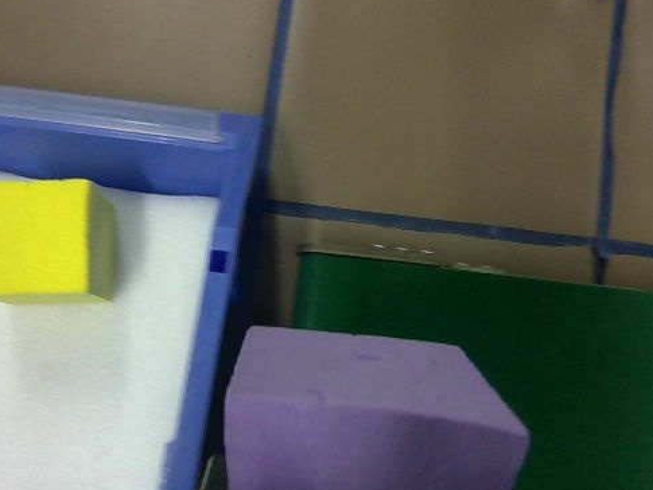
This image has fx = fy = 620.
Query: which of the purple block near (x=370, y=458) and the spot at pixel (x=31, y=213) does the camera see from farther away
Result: The spot at pixel (x=31, y=213)
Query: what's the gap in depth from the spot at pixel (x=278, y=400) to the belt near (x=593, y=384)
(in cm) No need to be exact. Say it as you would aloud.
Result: Twenty-one centimetres
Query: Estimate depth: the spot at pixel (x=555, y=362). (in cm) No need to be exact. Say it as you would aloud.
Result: Thirty-five centimetres
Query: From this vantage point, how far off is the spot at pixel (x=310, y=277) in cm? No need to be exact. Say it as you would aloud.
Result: Thirty-five centimetres
